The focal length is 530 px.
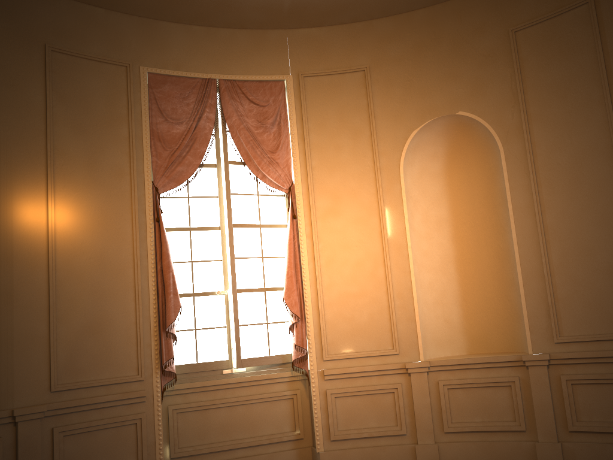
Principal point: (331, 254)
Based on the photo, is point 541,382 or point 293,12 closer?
point 541,382

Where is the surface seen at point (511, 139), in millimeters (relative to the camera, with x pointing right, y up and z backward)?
(1610, 1022, -4735)

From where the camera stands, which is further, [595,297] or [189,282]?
[189,282]

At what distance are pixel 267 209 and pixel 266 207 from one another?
0.02 metres

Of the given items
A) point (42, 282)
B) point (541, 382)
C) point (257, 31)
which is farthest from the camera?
point (257, 31)

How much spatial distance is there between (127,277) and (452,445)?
316 centimetres

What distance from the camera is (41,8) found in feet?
14.5

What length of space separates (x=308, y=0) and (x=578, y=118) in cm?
262

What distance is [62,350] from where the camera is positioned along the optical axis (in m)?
4.11

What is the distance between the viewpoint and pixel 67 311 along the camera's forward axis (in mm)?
4172

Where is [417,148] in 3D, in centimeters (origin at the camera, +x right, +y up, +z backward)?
(86, 104, -525)

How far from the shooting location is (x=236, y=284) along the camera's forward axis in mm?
4934

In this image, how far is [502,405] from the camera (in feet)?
15.0

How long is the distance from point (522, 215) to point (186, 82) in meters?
3.32

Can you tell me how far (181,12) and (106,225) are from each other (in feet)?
6.91

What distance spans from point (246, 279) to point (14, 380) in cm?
201

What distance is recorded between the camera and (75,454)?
4047mm

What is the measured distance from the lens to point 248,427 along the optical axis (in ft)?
16.0

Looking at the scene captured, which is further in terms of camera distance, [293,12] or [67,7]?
[293,12]

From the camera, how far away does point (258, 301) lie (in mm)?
5024

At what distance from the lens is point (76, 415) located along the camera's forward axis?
13.4ft

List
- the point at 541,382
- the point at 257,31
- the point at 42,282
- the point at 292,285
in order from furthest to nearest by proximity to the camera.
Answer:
the point at 257,31 > the point at 292,285 > the point at 541,382 > the point at 42,282

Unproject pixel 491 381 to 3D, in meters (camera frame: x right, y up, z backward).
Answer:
(1.39, -1.10, -4.60)
